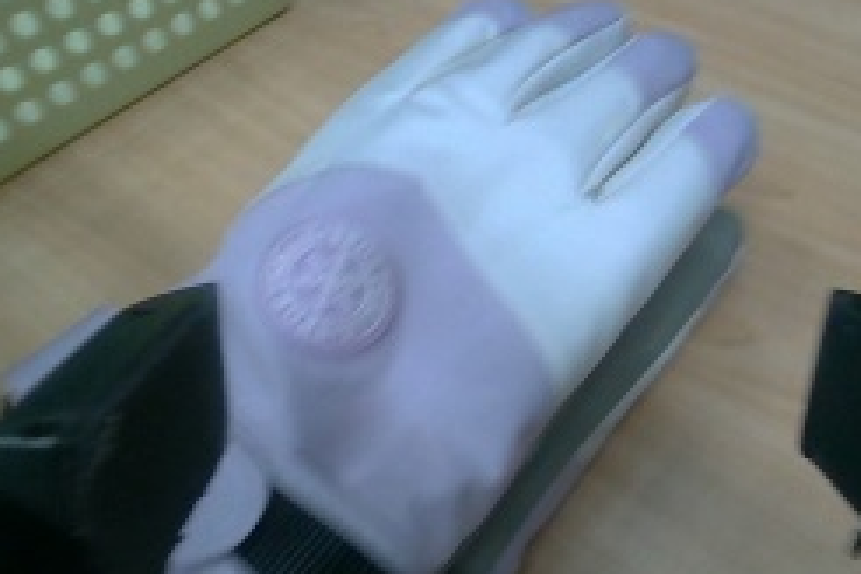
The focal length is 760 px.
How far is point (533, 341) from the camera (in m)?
0.156
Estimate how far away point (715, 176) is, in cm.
18.1
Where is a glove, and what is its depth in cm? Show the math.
Position in the image: (439, 271)
Edges: (214, 262), (526, 449)
Span in the image = sqrt((526 - 214)^2 + (449 - 262)^2) = 364 px
Physical span ≈ 7.9 cm
Depth = focal length * physical span / span in the image = 760 * 7.9 / 364 = 16.5 cm
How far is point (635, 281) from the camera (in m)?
0.165
